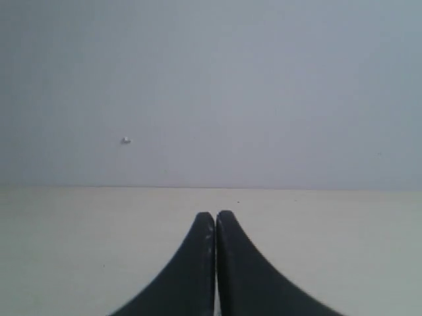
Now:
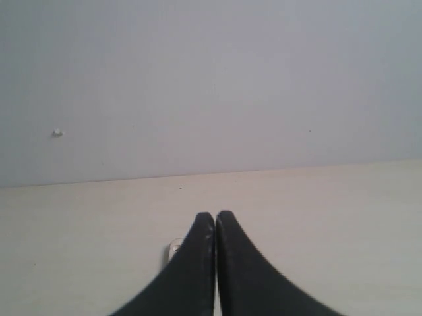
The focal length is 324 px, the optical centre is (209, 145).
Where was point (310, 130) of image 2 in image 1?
[385, 146]
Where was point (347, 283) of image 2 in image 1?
out of view
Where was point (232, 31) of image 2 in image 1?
[306, 42]
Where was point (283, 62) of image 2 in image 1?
[359, 74]
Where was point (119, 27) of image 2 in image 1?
[192, 38]
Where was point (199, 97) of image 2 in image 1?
[266, 106]
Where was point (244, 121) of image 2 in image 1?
[312, 133]
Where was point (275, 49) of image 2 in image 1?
[351, 60]
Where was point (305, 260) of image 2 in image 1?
[377, 290]
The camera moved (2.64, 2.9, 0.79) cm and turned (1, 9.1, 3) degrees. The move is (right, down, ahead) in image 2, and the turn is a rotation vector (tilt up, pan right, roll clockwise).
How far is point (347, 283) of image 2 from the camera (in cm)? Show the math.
Same point in image 1: out of view, so can't triangulate
Depth by eye ≈ 38.4 cm
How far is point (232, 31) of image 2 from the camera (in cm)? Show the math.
Same point in image 1: (306, 42)
Lens distortion: small
With the camera's turn undone = (306, 42) rotated by (-1, -9.1, -3) degrees = (247, 48)
Shift in y = 48 − 31 = 17 px
Pixels from centre = 48 − 145 = -97 px
Depth = (focal length × move down − pixels from centre × move ahead) / shift = (324 × 2.9 − (-97) × 0.79) / 17 = (939.6 − (-76.63)) / 17 = 1016.23 / 17 = 59.8 cm
